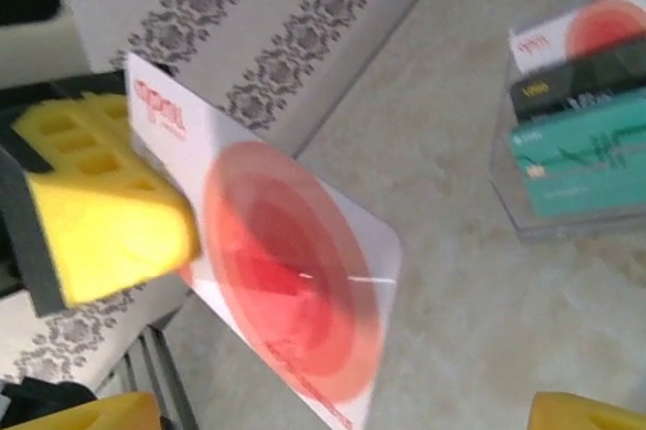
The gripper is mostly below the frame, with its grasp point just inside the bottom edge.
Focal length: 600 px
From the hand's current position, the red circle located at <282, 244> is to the left.
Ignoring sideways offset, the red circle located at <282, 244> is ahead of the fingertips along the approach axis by 31 mm.
